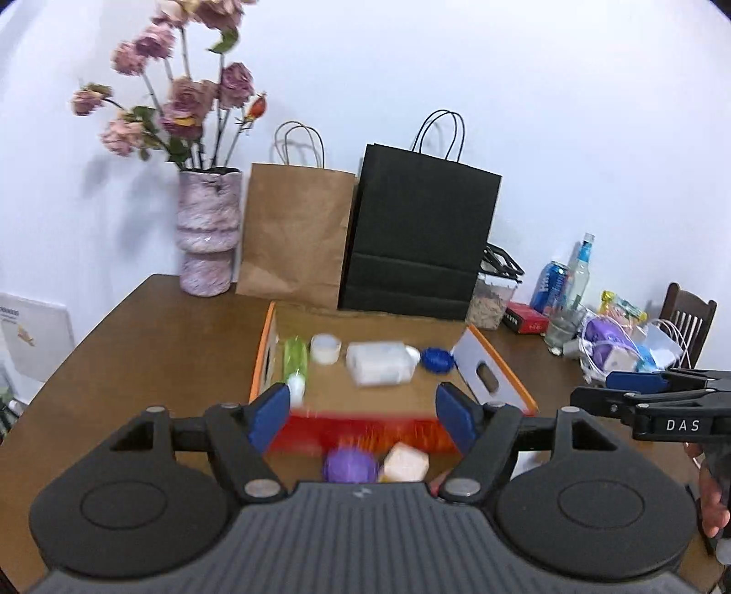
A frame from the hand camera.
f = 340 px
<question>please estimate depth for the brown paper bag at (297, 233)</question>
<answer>approximately 0.624 m</answer>
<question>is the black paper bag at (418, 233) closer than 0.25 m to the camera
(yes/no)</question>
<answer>no</answer>
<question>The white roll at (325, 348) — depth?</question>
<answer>approximately 0.492 m</answer>
